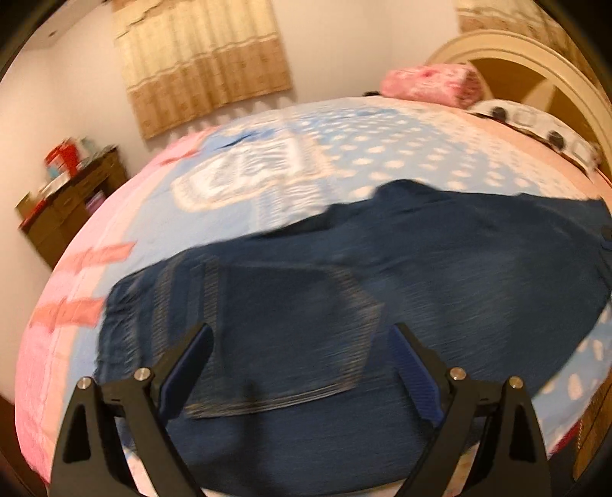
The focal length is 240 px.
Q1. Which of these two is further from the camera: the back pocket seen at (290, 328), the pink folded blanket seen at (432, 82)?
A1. In terms of distance to the camera, between the back pocket seen at (290, 328) and the pink folded blanket seen at (432, 82) the larger belongs to the pink folded blanket.

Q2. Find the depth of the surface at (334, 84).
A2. The range from the camera to the surface at (334, 84) is 172.5 cm.

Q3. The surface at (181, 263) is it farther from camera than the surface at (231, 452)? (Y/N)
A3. Y

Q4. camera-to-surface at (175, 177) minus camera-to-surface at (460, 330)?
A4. The distance from the camera to the surface at (175, 177) minus the distance to the surface at (460, 330) comes out to 35.1 cm.

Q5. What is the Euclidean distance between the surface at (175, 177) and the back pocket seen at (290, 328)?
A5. The vector from the surface at (175, 177) to the back pocket seen at (290, 328) has a length of 50.4 cm.

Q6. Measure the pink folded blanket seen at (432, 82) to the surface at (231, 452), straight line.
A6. A straight line from the pink folded blanket seen at (432, 82) to the surface at (231, 452) would be 141.3 cm long.

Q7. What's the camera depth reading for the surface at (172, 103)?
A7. Looking through the camera, the surface at (172, 103) is about 151.2 cm away.

